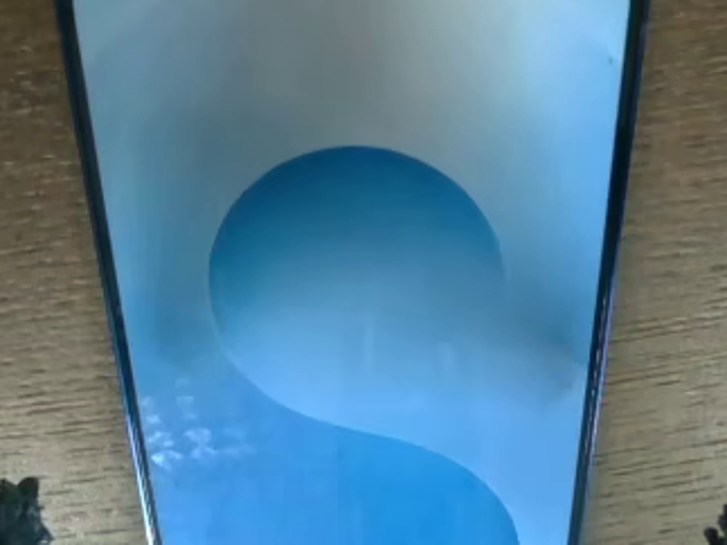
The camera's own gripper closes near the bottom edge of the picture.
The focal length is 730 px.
1. Would the gripper still be short of the phone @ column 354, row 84 after advancing 2.5 inches in the direction it points? Write 1 for yes and 0 for no.
0
2. Vertical offset of the phone w.r.t. gripper axis, tool frame.
Up: 2.1 inches.
